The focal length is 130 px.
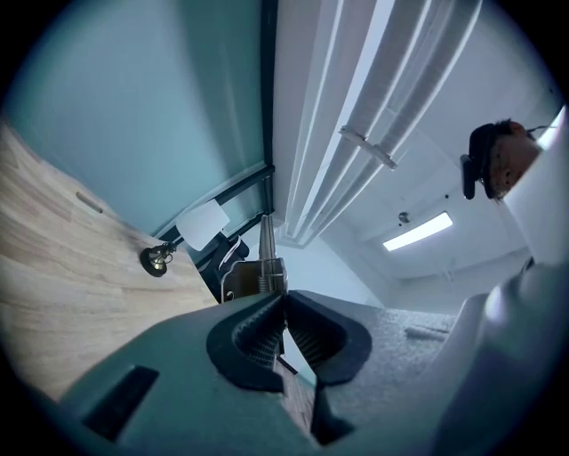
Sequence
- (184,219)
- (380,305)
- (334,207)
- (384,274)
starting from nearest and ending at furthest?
1. (184,219)
2. (334,207)
3. (380,305)
4. (384,274)

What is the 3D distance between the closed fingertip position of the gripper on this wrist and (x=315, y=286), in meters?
2.961

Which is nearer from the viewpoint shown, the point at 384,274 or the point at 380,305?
the point at 380,305

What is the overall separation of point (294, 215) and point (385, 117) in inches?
75.38

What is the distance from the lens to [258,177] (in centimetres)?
130.0

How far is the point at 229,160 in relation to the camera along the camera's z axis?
101.8 cm

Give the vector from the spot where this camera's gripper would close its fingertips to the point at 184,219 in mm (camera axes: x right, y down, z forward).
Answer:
(-381, -75, 321)

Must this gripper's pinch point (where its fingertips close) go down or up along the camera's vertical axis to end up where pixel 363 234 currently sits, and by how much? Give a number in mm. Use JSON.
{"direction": "down", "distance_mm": 179}

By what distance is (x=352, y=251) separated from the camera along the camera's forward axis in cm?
309.7

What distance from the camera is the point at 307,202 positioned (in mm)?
1789

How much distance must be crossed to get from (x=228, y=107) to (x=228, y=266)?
165.3cm

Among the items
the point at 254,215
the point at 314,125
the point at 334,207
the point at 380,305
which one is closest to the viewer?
the point at 314,125

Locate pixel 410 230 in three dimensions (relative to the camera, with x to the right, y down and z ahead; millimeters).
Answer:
(1829, 73, 1559)

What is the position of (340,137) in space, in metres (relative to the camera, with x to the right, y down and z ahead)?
(0.384, -0.606, 0.798)

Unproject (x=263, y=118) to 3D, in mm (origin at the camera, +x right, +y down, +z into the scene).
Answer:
(-170, -830, 886)

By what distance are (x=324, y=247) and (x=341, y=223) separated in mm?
831

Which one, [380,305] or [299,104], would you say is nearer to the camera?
[299,104]

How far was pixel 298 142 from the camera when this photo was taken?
2.925 ft

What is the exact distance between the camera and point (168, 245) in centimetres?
43.5

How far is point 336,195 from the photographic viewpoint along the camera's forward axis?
9.150ft

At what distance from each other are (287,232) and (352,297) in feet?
6.978

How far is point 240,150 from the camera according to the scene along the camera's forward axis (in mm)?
1009

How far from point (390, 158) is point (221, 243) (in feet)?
5.765

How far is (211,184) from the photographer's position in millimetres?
1073

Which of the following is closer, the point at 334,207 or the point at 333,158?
the point at 333,158

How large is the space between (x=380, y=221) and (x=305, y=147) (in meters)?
2.422

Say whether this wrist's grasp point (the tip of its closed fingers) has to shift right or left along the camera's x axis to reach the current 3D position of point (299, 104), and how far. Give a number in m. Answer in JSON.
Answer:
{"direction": "right", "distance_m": 0.075}
